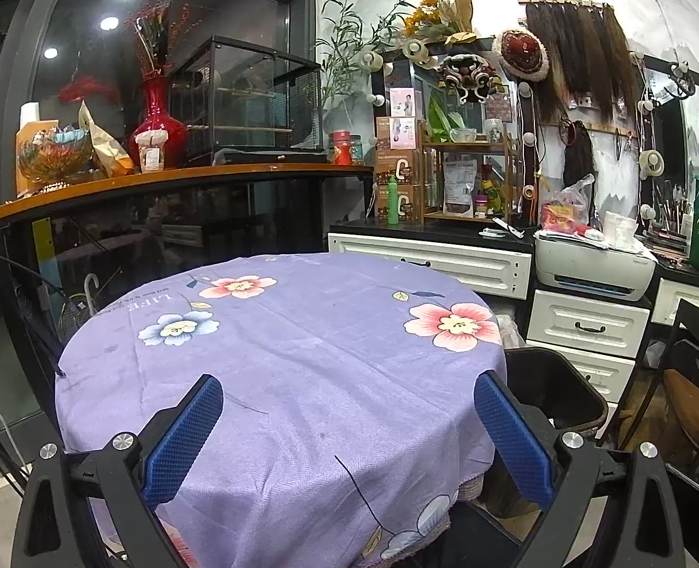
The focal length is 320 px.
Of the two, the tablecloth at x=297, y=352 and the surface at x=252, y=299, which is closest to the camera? the tablecloth at x=297, y=352
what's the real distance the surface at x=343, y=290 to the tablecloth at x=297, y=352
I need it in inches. 9.4 inches
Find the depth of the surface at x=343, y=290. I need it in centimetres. 60.5 centimetres
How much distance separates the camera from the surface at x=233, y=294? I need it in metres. 0.598 metres
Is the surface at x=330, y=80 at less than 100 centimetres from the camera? no
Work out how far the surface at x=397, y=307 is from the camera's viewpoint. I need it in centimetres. 51.8 centimetres
